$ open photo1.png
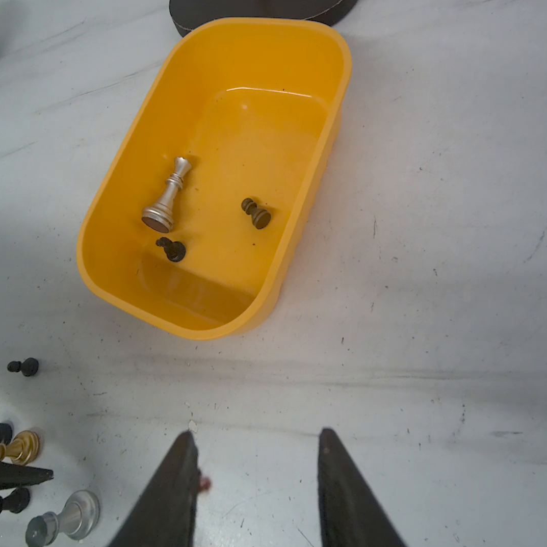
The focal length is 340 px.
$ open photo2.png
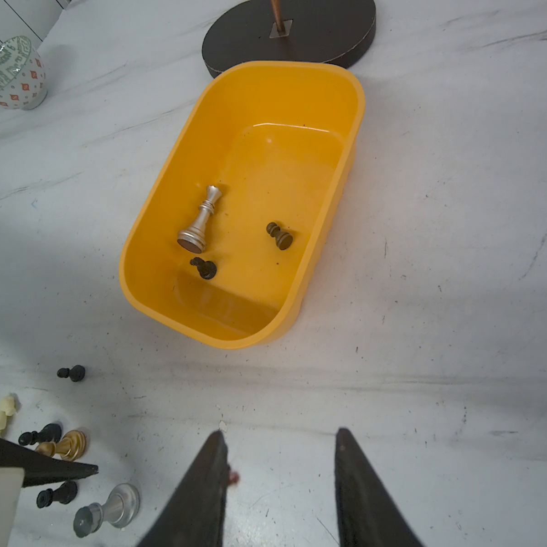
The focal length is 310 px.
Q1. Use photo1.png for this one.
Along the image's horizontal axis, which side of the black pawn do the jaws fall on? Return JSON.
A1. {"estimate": "right"}

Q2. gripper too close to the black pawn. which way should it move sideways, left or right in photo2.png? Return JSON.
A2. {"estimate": "right"}

